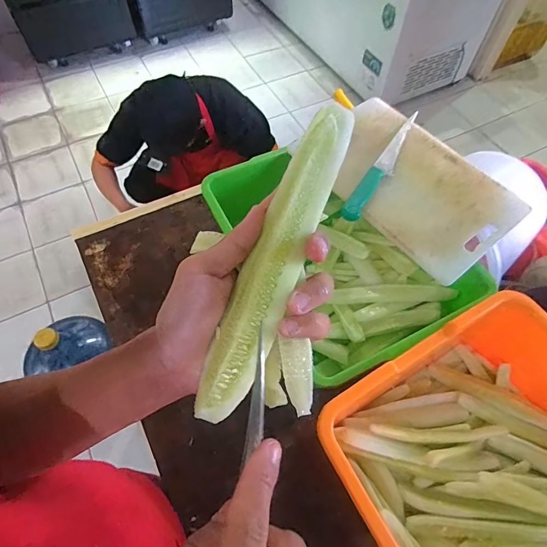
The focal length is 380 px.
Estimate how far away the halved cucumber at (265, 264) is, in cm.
23.7
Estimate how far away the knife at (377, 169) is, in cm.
63.5
